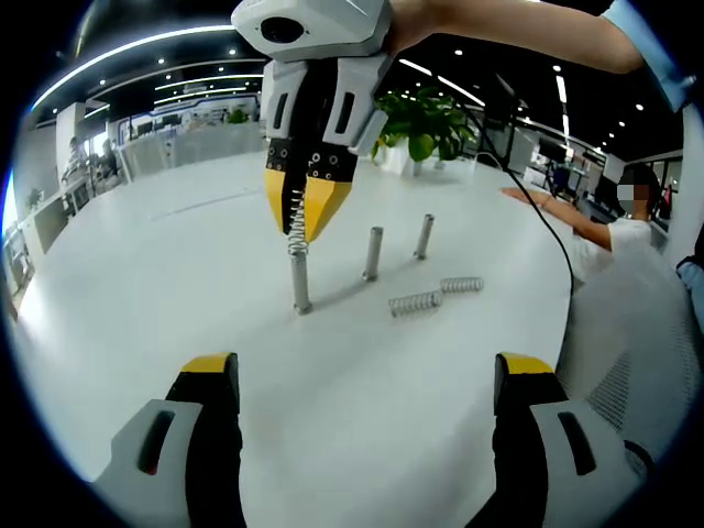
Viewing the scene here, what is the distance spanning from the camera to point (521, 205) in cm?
65.5

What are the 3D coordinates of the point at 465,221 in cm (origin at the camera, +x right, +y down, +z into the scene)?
(21.2, -7.1, 43.6)

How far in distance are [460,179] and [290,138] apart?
81.8 cm

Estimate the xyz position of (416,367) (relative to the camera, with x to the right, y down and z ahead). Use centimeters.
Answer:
(4.3, 8.8, 16.5)

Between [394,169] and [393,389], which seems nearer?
[393,389]

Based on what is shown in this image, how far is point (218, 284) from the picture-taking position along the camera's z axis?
0.716 ft

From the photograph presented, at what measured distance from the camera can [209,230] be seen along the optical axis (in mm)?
312

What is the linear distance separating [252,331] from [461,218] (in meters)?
0.43

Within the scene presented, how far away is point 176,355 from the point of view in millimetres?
137

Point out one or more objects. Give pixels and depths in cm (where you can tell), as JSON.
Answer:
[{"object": "person", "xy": [631, 235]}, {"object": "plant", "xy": [424, 125], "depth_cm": 55.9}]

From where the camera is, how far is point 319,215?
143 millimetres

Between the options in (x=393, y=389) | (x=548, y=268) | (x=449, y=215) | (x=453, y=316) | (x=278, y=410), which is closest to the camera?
(x=278, y=410)

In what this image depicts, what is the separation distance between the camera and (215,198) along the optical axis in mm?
427

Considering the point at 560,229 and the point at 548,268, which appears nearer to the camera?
the point at 548,268

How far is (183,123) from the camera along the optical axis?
3617mm

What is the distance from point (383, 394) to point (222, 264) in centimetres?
22.8

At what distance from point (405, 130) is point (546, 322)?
1.868ft

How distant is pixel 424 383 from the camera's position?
15.3cm
